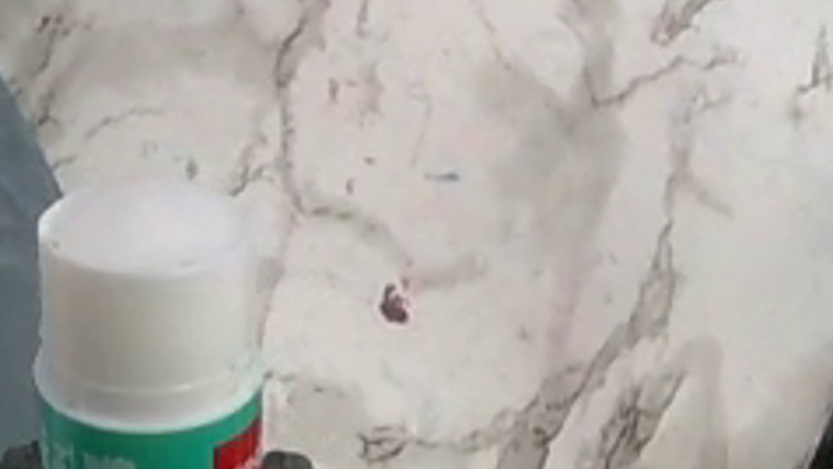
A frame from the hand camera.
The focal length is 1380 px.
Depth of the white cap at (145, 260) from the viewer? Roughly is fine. 10 cm
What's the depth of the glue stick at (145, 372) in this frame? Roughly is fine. 10 cm
